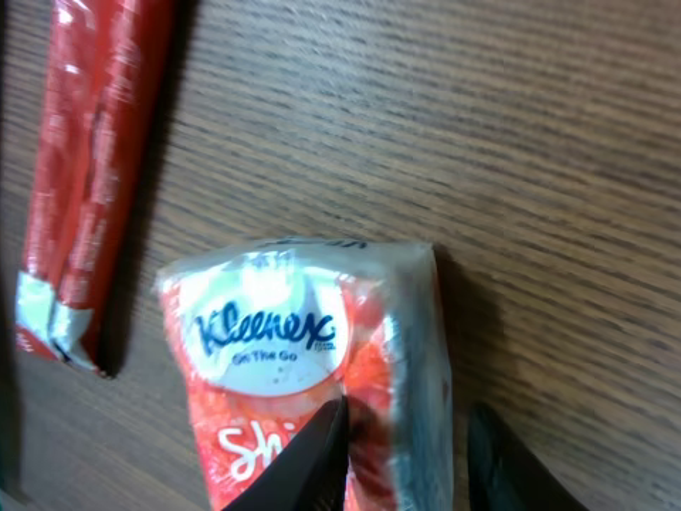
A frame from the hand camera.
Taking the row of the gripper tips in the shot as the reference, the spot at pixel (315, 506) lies below it.
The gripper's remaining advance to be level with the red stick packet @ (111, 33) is 4.0 centimeters.
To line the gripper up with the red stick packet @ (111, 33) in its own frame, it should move 6.6 centimeters to the left and 7.4 centimeters up.
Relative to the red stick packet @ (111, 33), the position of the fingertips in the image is lower.
